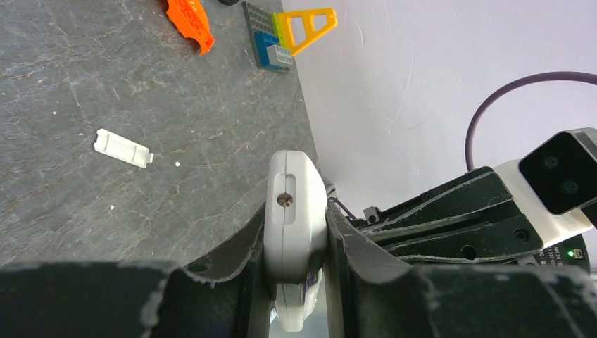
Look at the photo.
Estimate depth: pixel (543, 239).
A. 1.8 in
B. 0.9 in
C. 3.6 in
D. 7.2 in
D
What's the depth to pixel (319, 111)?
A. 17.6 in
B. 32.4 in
B
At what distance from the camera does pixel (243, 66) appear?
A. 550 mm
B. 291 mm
A
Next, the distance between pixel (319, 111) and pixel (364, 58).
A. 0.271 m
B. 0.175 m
B
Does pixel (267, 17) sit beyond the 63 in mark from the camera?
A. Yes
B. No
B
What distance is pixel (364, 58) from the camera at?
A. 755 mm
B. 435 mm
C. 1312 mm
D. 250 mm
A
